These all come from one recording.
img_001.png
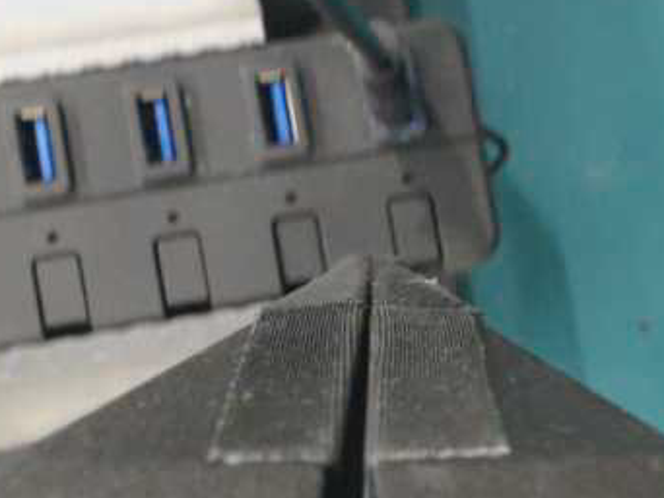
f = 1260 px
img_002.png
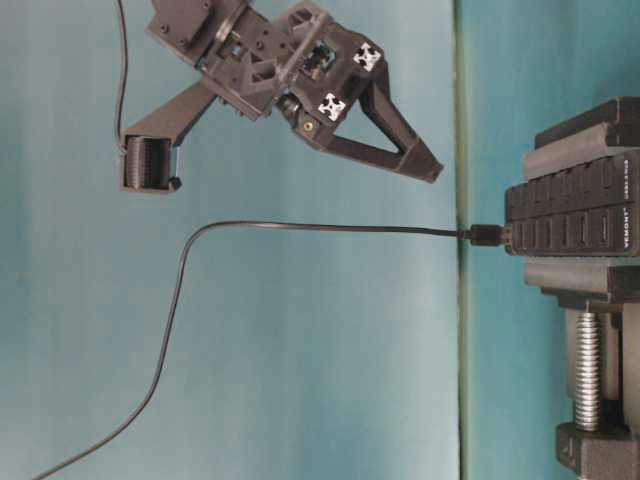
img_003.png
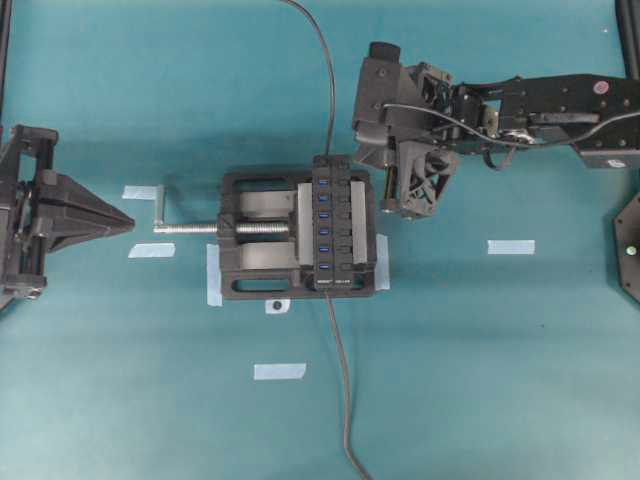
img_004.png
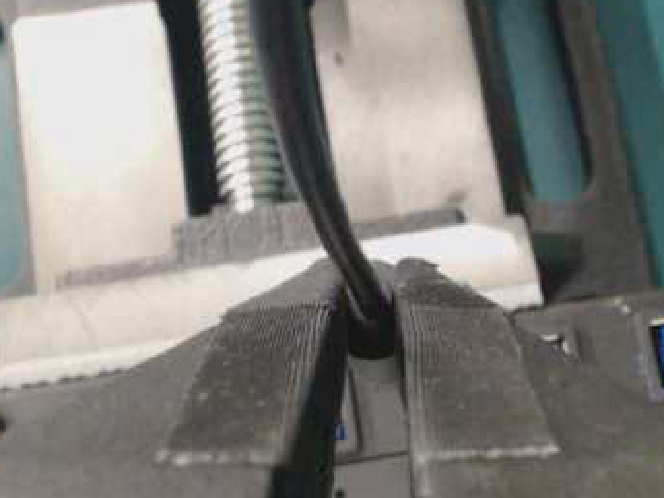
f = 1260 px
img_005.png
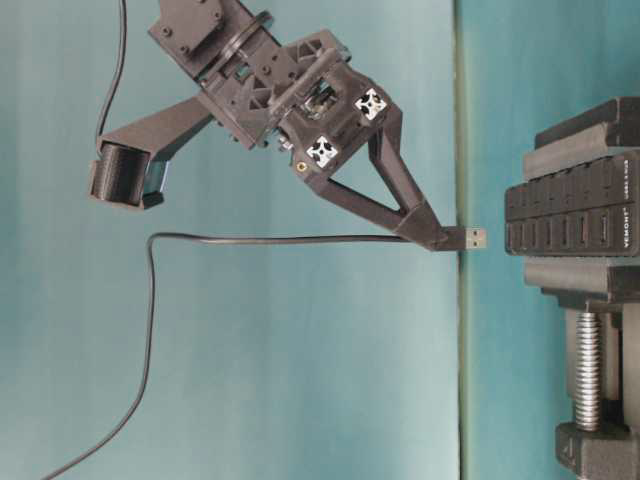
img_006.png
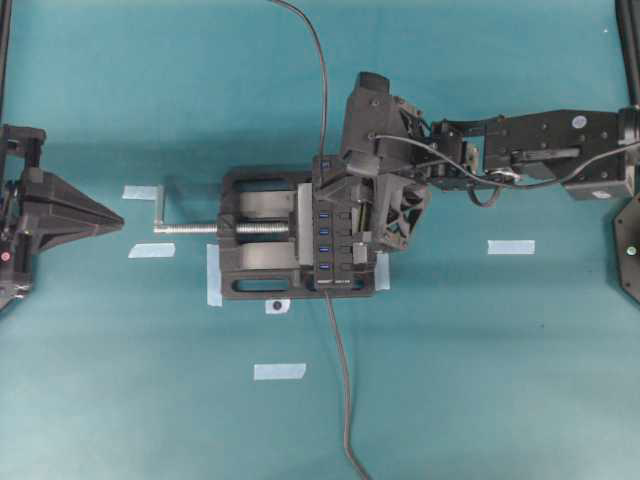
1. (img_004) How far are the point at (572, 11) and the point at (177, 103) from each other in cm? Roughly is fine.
9 centimeters
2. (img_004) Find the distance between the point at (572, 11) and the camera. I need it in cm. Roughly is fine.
30 centimeters
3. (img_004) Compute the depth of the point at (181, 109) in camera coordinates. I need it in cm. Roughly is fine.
28 centimeters
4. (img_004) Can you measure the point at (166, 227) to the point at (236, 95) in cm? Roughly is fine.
3 centimeters
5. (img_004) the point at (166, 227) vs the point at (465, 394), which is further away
the point at (166, 227)
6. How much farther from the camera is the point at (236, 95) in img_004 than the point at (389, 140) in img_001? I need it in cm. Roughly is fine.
4 centimeters
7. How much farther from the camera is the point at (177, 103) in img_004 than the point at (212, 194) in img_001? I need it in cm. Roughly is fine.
6 centimeters
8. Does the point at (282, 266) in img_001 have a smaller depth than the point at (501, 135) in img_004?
yes
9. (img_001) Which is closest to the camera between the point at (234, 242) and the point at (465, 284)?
the point at (234, 242)
